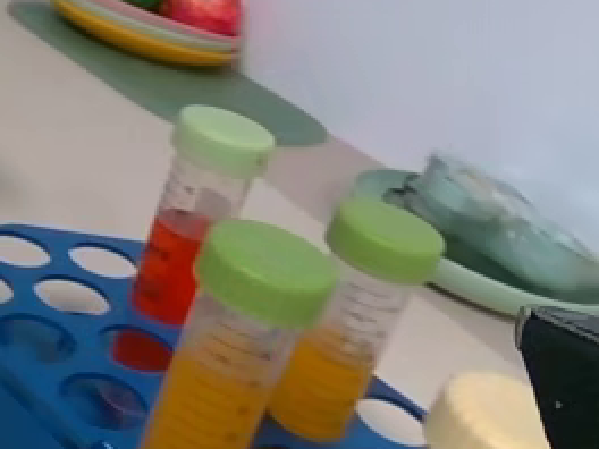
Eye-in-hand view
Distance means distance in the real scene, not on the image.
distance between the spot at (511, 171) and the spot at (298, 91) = 21.7 cm.
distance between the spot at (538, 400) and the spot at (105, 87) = 65.2 cm.
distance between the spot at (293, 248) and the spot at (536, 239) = 38.3 cm.
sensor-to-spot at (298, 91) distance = 84.2 cm.
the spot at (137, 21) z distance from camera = 77.6 cm.
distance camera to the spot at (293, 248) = 22.6 cm.
